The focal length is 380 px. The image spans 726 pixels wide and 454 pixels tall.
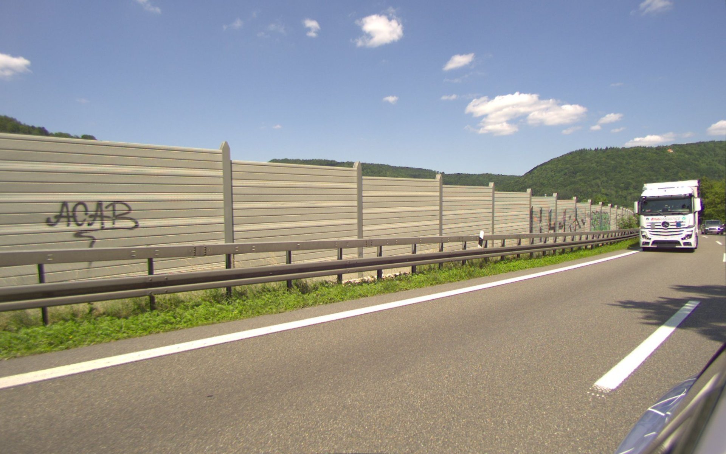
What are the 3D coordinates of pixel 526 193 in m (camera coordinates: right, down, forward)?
(8.44, -1.40, 18.78)

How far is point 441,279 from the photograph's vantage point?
1004 cm

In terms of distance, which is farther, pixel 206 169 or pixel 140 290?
pixel 206 169

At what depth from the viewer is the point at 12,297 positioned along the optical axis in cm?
487

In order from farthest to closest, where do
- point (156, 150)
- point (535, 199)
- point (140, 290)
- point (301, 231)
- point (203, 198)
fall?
point (535, 199) → point (301, 231) → point (203, 198) → point (156, 150) → point (140, 290)

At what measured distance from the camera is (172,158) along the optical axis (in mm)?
7697

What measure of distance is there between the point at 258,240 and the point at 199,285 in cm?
146

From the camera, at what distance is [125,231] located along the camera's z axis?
23.7 ft

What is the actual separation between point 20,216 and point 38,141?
1253 mm

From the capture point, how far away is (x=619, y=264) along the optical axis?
14.1 metres

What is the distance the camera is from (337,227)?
417 inches

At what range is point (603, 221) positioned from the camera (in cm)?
3063

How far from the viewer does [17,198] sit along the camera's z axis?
6.18 metres

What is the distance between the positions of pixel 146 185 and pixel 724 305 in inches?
436

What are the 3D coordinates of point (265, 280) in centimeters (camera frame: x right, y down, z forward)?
(-176, 105, 711)

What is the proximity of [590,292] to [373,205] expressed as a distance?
5.99m

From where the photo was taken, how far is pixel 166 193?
767 cm

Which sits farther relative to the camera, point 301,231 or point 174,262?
point 301,231

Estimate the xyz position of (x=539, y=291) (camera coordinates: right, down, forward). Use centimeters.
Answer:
(414, 150, 856)

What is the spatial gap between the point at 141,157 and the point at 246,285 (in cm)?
314

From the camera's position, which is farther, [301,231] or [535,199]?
[535,199]

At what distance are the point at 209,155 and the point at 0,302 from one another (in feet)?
14.3

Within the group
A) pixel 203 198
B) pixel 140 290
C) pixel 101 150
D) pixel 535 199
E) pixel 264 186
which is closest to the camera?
pixel 140 290
